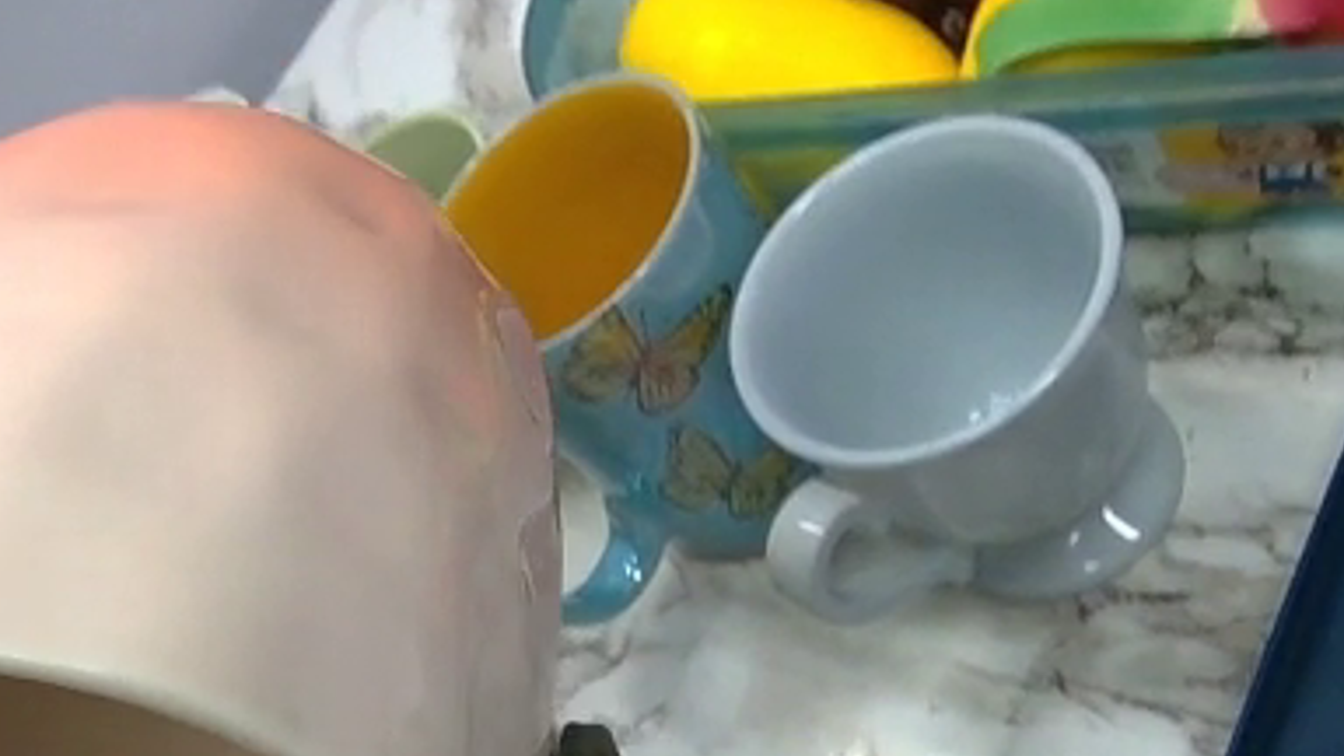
Bucketing x into two bins where bin 0 is the left half, which does the mug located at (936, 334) fall in, column 1 or column 0?
A: column 0
B: column 1
Answer: B
Right or left: which direction should I push the mug to widen its gap from the photo's centre line?
A: left
B: right
Answer: B
